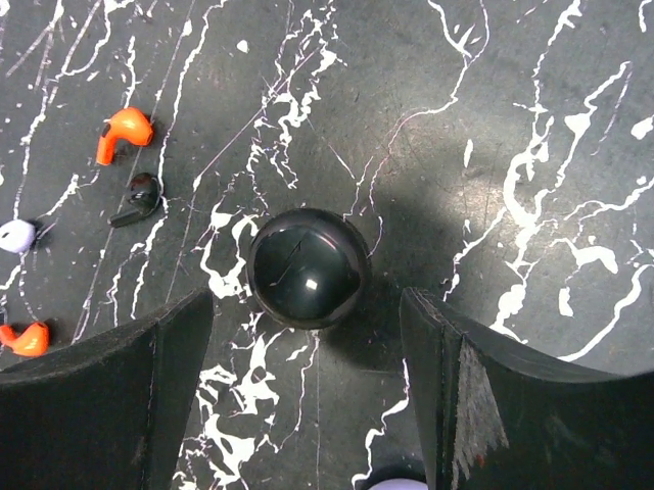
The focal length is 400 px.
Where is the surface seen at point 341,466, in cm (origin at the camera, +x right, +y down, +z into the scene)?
(0.7, 10.1, 18.5)

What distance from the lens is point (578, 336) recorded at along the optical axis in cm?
15.5

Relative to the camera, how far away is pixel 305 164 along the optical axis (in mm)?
169

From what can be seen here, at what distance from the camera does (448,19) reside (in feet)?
0.490

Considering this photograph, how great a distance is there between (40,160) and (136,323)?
0.146 m

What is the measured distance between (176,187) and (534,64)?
155mm

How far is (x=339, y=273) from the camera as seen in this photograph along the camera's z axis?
151 millimetres

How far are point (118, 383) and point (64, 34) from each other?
0.183 m

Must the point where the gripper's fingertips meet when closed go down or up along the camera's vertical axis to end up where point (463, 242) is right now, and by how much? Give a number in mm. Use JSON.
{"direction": "up", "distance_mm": 19}

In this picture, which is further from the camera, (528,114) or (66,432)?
(528,114)

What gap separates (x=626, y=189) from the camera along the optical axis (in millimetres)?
145

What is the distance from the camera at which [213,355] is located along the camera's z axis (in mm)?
191

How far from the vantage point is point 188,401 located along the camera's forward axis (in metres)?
0.119

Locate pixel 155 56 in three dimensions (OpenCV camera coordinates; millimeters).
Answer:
(-76, -85, 176)

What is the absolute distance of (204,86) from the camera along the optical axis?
0.568 feet

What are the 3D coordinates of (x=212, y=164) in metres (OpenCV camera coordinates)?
(-0.051, -0.037, 0.177)

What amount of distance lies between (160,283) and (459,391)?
0.494 ft

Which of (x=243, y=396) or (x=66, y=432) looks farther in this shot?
(x=243, y=396)

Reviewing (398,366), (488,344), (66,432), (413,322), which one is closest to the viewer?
(66,432)

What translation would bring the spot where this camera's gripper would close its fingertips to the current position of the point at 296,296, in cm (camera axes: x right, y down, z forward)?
(-0.4, 0.1, 0.4)

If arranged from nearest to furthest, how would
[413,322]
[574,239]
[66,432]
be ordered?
[66,432] → [413,322] → [574,239]

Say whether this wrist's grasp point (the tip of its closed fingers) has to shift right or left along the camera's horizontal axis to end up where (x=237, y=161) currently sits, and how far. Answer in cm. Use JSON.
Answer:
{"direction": "left", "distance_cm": 3.1}

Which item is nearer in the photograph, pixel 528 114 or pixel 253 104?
pixel 528 114

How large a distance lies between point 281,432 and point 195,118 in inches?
5.87

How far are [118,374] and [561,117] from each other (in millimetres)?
161

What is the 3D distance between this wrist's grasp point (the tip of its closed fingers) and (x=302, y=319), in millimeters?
14

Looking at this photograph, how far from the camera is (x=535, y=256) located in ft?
0.507
